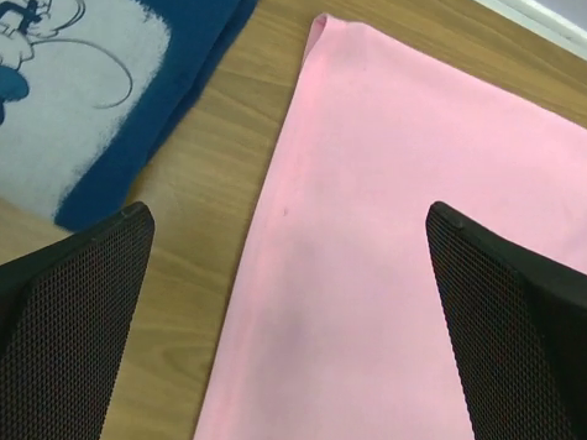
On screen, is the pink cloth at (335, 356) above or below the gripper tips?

below

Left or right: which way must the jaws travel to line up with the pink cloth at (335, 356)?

right

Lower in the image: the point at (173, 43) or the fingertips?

the fingertips

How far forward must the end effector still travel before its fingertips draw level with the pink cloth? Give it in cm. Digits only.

1.5

